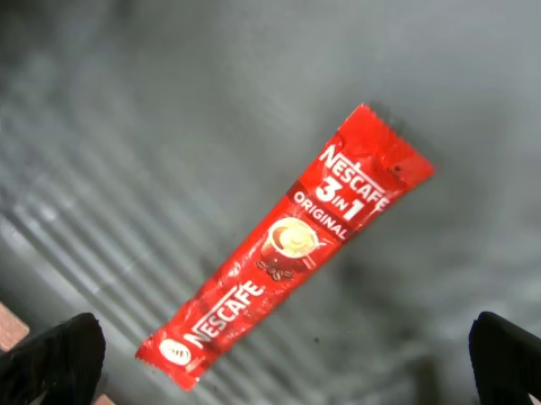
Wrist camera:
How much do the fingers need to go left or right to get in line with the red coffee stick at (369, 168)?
Close to 29 millimetres right.
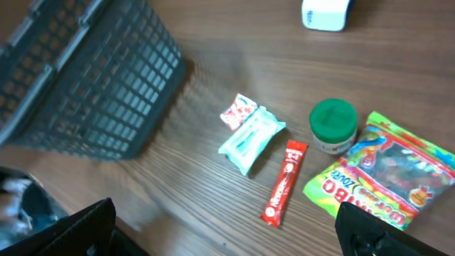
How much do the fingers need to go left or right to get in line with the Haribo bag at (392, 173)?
Close to 239 millimetres right.
